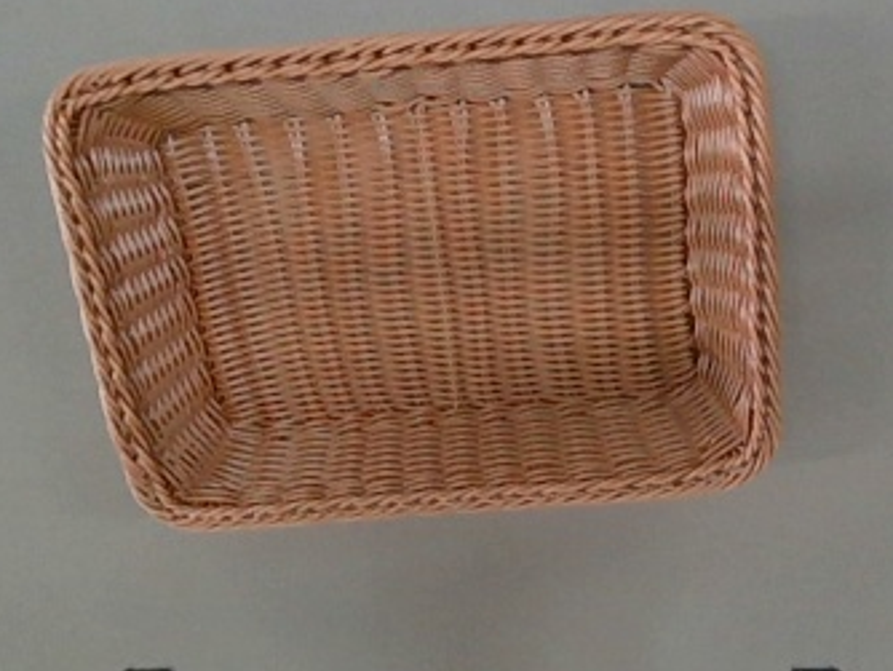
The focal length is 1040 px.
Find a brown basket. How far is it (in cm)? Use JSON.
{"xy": [397, 274], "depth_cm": 56.6}
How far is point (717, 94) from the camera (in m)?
0.494
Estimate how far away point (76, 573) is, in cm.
62.1
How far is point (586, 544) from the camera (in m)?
0.613
